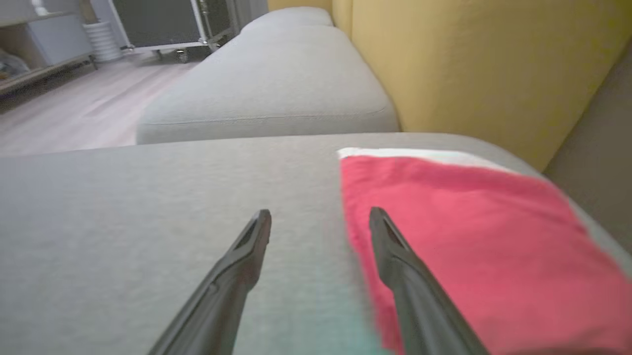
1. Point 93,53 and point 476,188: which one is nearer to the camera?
Point 476,188
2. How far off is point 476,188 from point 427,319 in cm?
14.5 cm
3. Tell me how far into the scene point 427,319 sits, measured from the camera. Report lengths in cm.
6.3 cm
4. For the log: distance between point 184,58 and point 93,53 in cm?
96.6 cm
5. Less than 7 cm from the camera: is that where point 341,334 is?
Nope
